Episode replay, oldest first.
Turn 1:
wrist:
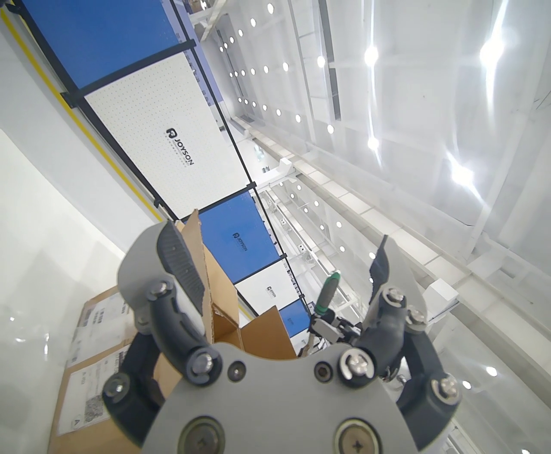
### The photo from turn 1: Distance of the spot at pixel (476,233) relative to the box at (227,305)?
17.9 ft

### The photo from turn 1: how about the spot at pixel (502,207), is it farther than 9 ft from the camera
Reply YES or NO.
YES

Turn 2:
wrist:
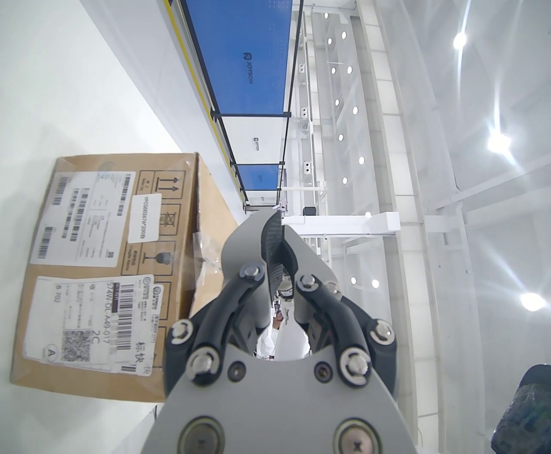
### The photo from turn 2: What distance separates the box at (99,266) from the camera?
0.6 ft

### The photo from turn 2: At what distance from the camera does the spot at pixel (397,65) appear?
17.0 ft

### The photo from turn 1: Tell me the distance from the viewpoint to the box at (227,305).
1.7 ft

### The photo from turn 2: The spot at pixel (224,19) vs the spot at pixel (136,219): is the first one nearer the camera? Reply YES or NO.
NO

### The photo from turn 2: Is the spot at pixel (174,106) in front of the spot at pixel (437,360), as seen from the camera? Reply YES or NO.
YES

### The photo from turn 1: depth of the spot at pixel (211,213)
8.7 ft

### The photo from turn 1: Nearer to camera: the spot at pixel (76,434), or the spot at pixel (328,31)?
the spot at pixel (76,434)

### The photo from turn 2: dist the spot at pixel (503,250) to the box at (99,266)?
16.0 ft

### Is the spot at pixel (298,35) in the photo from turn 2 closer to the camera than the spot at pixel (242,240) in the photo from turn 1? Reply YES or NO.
YES

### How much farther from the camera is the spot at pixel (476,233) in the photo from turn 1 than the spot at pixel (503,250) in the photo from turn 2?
3.0 ft

